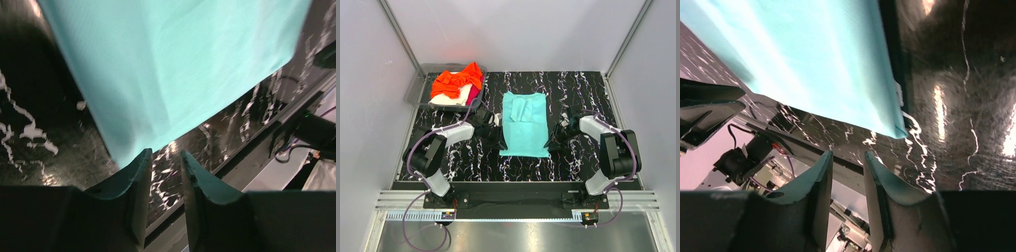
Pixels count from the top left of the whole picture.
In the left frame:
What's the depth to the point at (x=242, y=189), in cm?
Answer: That's 44.6 cm.
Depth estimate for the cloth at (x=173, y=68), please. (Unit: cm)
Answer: Around 15.0 cm.
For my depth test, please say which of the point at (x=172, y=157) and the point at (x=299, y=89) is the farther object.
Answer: The point at (x=299, y=89), it's more distant.
